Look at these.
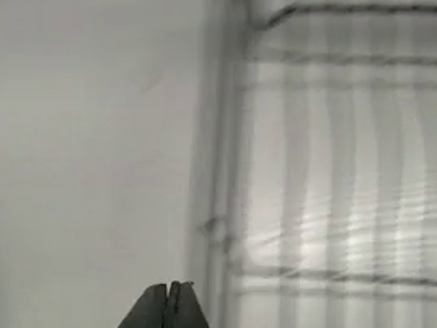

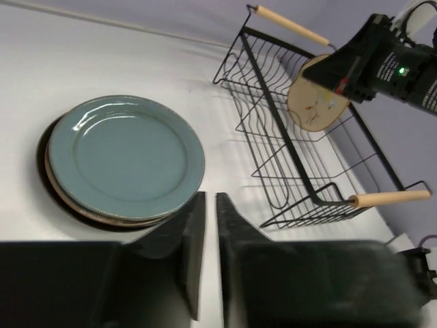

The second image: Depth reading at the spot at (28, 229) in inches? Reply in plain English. 12.8 inches, roughly.
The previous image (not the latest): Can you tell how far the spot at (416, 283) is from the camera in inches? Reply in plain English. The camera is 14.6 inches from the spot at (416, 283).
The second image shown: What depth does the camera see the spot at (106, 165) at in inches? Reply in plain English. 15.4 inches.
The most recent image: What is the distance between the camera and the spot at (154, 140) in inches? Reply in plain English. Roughly 17.6 inches.
